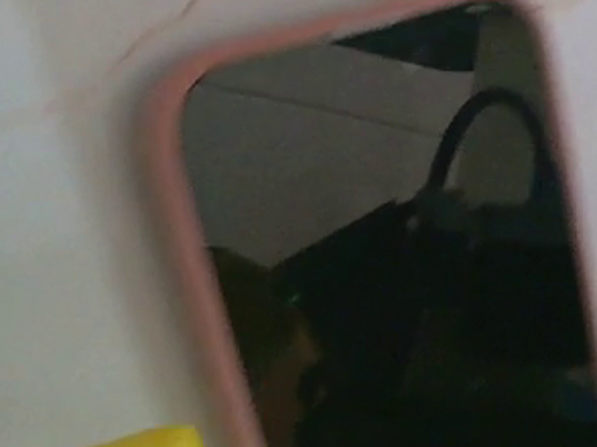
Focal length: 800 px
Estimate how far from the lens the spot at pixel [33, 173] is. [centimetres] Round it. Close to 11 cm.
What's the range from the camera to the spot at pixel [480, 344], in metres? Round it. The camera is 0.15 m from the spot at pixel [480, 344].
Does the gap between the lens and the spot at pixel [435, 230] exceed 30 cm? No
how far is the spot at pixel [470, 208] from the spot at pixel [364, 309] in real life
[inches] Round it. About 1 in, straight-line.
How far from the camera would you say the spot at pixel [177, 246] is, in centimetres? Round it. 12 cm, roughly.
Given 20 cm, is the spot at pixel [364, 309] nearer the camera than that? Yes
